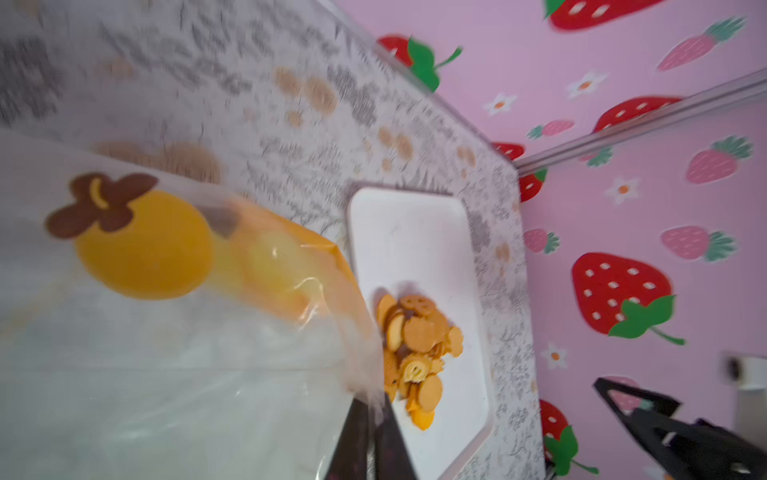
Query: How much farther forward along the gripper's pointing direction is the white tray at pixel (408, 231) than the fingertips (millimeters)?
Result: It's 299 millimeters.
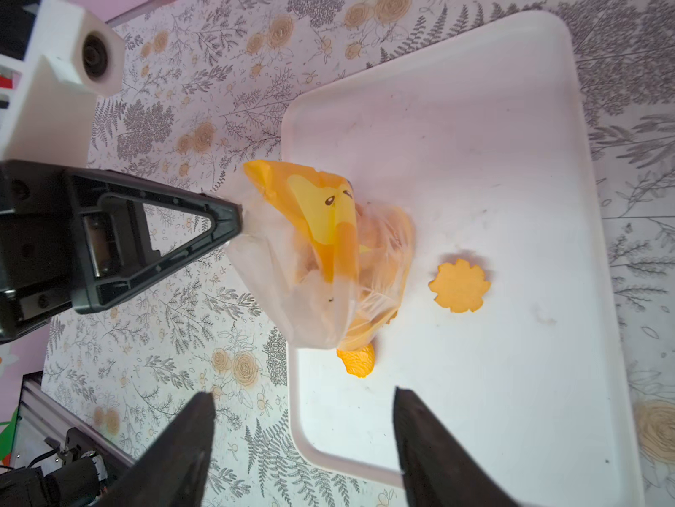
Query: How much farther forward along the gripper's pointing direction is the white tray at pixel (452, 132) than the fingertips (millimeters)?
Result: It's 228 millimeters.
